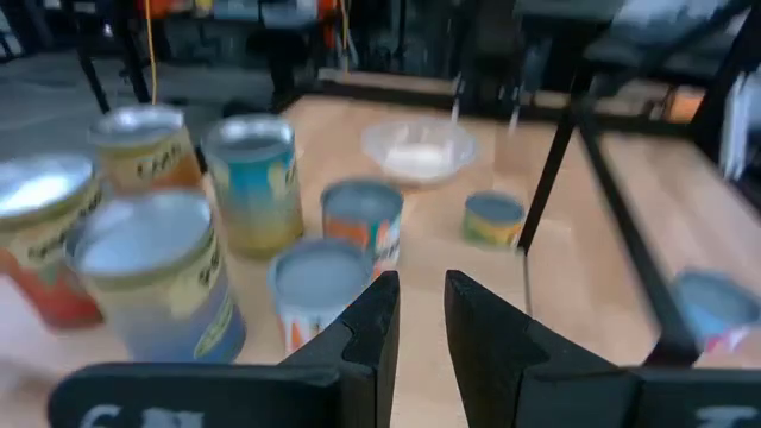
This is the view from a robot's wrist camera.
<question>Which side would I find the orange can at (138, 136) on relative to my fingers, left or right? Answer in JSON.</question>
<answer>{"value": "left"}</answer>
<question>How much space is there between your fingertips and the blue-and-yellow can at (250, 152) (metres)? Answer in JSON.</question>
<answer>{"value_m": 0.206}</answer>
<question>Does the carrot can at (51, 195) lie left or right of the jaws? Answer in JSON.</question>
<answer>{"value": "left"}</answer>
<question>My camera shows the orange can at (138, 136); should I move up or down in this frame to point straight at it? Answer in JSON.</question>
<answer>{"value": "up"}</answer>
